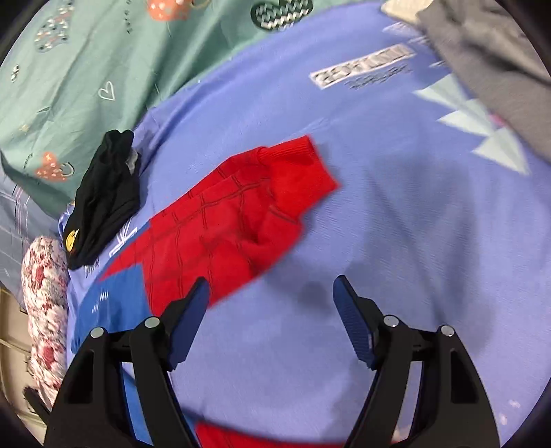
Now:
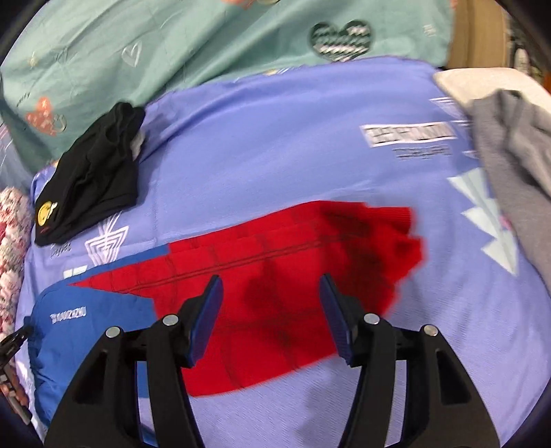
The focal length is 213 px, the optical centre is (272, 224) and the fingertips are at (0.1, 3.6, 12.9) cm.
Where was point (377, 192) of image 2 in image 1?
[332, 125]
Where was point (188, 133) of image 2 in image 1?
[171, 137]
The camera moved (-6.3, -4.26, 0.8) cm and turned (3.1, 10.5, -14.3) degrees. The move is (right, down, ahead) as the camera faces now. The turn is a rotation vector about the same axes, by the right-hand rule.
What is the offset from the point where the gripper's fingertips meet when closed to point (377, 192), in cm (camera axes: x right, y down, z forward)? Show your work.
Same point in image 1: (332, 125)
Lens distortion: large, but it mostly cancels out here
Corrected for the turn = (332, 125) rotated by (-3.1, -10.5, 14.3) degrees = (311, 154)
Shift in x = 311 - 377 = -66 px
Pixels from centre = 311 - 272 = 39 px
Depth = (focal length * move right - pixels from centre * move ahead) / shift = (213 * (-6.3) - 39 * 0.8) / (-66) = (-1341.9 - 31.2) / (-66) = -1373.1 / (-66) = 20.8 cm
Right of the camera ≈ 11.4 cm
Down from the camera ≈ -3.5 cm
Offset = (right, down, depth) - fingertips = (11.4, -3.5, 20.8) - (0.1, 3.6, 12.9) = (11.3, -7.1, 7.9) cm
Between the fingers? no
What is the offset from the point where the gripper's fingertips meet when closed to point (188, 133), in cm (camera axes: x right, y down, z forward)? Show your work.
Same point in image 1: (171, 137)
Lens distortion: too large to triangulate
Depth ≈ 27.8 cm
Right of the camera ≈ -12.6 cm
Down from the camera ≈ -13.7 cm
Offset = (right, down, depth) - fingertips = (-12.6, -13.7, 27.8) - (0.1, 3.6, 12.9) = (-12.7, -17.3, 14.9) cm
Between the fingers? no
